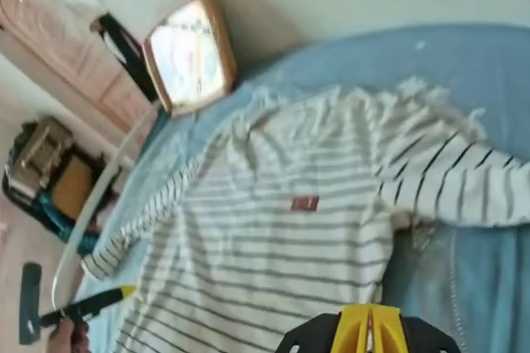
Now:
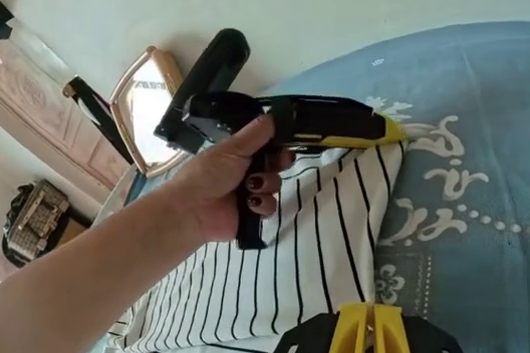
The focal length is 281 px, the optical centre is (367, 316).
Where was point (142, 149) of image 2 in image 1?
[169, 88]
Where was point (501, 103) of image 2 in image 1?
[517, 107]
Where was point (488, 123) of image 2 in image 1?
[505, 122]
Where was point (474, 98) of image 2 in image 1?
[497, 99]
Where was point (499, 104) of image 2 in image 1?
[516, 108]
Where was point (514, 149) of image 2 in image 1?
[521, 145]
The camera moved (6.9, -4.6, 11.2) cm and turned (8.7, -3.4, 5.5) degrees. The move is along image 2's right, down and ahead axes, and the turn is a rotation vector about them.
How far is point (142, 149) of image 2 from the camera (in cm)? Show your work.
Match in image 1: (169, 88)
Lens distortion: too large to triangulate
Depth ≈ 74.4 cm
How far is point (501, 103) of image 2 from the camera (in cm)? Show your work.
Match in image 1: (517, 107)
Lens distortion: too large to triangulate
Depth ≈ 25.3 cm
